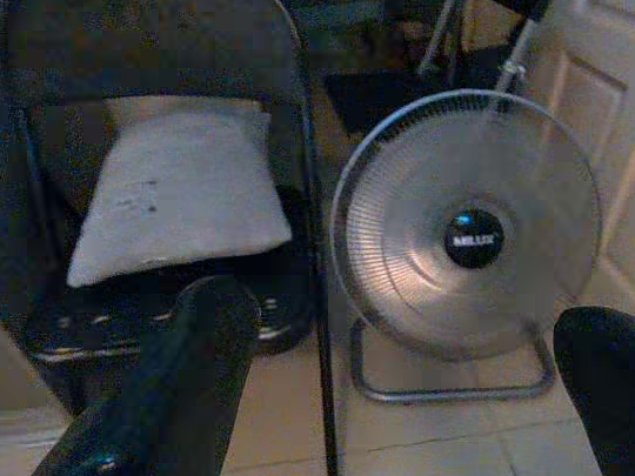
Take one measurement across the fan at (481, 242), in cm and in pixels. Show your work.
Physical span ≈ 42.2 cm
Endpoints: (333, 251), (599, 236)
Apparent span = sqrt((599 - 333)^2 + (251 - 236)^2) = 266 px
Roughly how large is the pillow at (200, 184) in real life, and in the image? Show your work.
Physical span ≈ 24.0 cm
Endpoints: (90, 205), (270, 172)
Apparent span = sqrt((270 - 90)^2 + (205 - 172)^2) = 183 px
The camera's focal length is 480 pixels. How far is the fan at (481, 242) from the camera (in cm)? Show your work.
Depth = focal length * physical span / apparent span = 480 * 42.2 / 266 = 76.2 cm
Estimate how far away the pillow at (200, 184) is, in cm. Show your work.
Depth = focal length * physical span / apparent span = 480 * 24.0 / 183 = 63.0 cm
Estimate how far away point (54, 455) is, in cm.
6.2
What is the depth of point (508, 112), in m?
0.72
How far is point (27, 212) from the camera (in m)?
0.70
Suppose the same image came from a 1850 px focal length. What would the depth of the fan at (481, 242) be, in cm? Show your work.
Depth = focal length * physical span / apparent span = 1850 * 42.2 / 266 = 293.5 cm
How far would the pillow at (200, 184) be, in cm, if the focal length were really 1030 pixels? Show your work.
Depth = focal length * physical span / apparent span = 1030 * 24.0 / 183 = 135.1 cm
